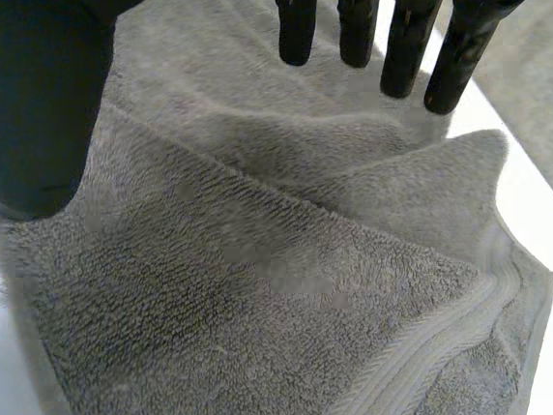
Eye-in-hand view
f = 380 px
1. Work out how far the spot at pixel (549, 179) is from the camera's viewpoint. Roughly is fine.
58 centimetres
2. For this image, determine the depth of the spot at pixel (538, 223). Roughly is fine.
47 centimetres
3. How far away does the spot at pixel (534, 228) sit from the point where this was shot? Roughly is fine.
45 centimetres
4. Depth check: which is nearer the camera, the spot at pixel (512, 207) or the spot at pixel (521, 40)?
the spot at pixel (512, 207)
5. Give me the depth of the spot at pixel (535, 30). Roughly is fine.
57 centimetres
